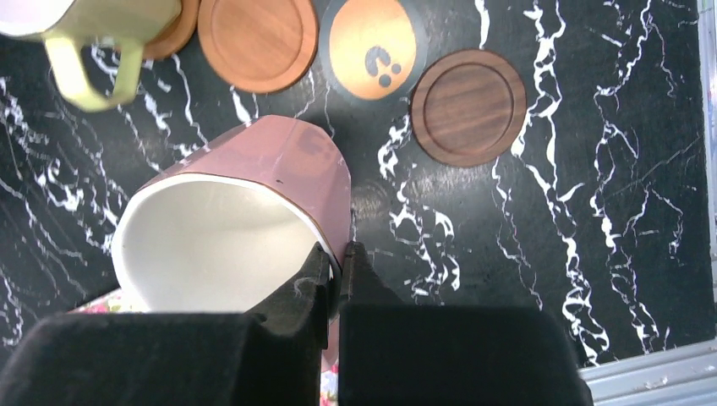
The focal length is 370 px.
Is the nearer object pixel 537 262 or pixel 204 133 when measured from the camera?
pixel 204 133

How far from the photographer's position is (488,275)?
335 mm

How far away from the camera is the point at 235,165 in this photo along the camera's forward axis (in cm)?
12.0

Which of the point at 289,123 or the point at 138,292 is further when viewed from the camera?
the point at 289,123

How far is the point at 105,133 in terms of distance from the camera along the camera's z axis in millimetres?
306

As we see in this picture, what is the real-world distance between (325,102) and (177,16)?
0.407ft

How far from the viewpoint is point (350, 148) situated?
30.3cm

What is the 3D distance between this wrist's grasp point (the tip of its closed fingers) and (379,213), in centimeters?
17.3

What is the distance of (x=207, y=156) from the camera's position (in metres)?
0.126

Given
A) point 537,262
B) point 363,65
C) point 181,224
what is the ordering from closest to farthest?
point 181,224
point 363,65
point 537,262

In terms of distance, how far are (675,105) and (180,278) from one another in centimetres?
36.4

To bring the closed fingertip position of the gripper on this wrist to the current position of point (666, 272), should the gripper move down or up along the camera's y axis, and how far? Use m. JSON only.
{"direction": "down", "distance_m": 0.042}

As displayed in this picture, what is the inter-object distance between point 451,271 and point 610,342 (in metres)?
0.176

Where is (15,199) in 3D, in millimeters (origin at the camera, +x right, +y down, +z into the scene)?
(-311, -7, 328)

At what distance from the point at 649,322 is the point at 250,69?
1.390 ft

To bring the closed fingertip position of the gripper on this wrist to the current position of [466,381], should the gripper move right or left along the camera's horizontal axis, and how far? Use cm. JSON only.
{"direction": "right", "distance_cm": 1.7}

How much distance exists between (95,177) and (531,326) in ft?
1.244

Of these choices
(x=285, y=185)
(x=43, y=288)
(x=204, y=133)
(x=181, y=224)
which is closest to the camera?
(x=285, y=185)

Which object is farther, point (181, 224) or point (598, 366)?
point (598, 366)

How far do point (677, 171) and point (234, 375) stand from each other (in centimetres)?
38.4

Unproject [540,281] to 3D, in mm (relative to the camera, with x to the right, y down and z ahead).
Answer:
(167, 68, 335)

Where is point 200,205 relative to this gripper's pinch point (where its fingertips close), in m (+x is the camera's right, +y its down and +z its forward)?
(-0.061, -0.018, 0.011)

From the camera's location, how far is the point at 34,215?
33.2 centimetres

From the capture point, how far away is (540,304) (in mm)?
342

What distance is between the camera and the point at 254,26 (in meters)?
0.271

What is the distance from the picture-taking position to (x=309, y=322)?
0.069 meters

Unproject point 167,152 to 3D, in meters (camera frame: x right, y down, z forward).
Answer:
(-0.163, -0.046, 0.310)
